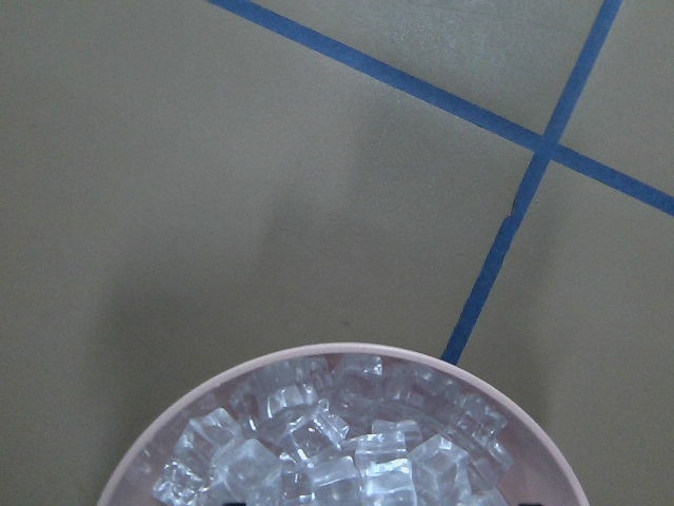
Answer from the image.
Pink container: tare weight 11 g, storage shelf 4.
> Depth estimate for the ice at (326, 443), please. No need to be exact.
0.22 m
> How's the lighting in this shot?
Dim, with muted colours
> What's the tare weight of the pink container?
The pink container's tare weight is 11 g.
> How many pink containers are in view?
There is one pink container in view.
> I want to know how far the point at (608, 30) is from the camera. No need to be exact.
0.28 m
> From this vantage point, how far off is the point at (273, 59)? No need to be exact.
0.28 m
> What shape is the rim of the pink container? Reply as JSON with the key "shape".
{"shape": "round"}
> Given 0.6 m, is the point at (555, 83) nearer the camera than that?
Yes
